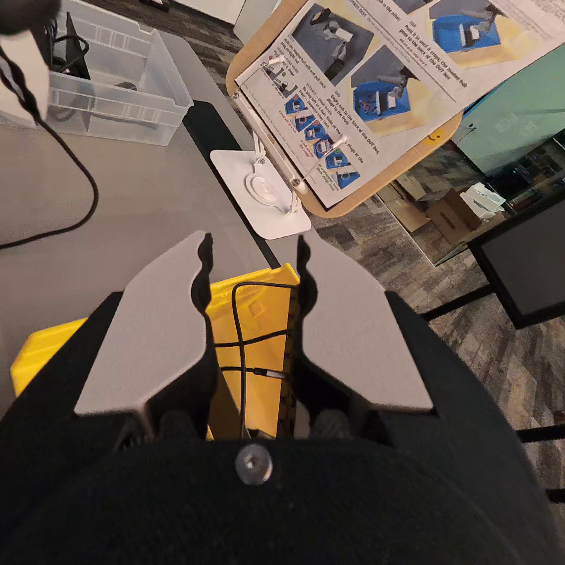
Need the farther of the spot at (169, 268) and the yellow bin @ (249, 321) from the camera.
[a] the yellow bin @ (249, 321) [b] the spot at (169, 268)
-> [a]
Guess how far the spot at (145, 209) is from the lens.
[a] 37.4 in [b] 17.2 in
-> [b]
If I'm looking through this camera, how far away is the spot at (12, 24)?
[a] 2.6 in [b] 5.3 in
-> [b]
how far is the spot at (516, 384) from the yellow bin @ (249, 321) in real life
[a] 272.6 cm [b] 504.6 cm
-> [a]
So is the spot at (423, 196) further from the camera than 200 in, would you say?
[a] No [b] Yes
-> [a]
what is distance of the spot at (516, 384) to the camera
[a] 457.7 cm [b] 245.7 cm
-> [b]
